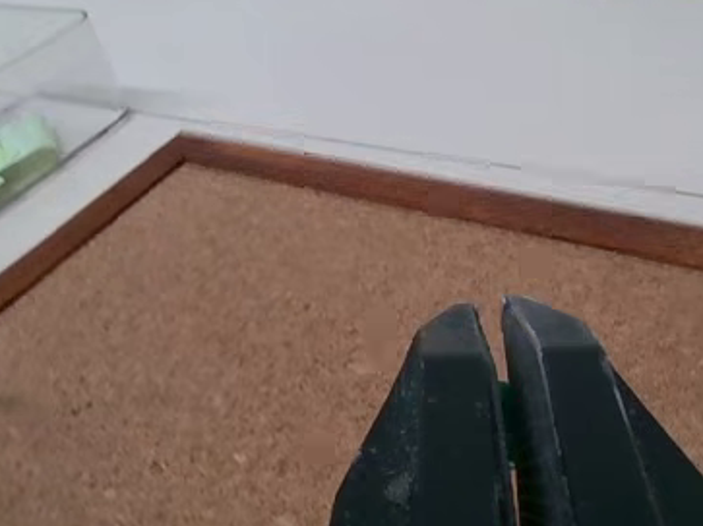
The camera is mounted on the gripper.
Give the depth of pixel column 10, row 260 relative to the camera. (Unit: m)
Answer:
Approx. 0.334m.
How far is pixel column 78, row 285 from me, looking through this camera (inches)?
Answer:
Approx. 11.3in.
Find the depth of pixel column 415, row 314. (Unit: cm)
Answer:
Approx. 23.3cm.
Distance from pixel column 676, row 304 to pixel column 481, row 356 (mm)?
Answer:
Approx. 154mm.
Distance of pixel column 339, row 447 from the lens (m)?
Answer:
Approx. 0.202m.
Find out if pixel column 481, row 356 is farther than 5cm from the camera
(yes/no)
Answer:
Yes.
